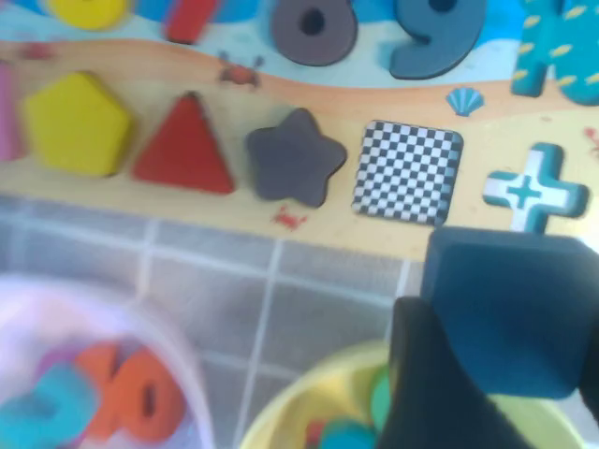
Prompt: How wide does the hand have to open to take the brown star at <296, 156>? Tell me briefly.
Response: The brown star at <296, 156> has a width of 3.4 centimeters.

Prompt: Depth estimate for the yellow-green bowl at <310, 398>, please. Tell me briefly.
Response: The camera sees the yellow-green bowl at <310, 398> at a depth of 22.1 centimeters.

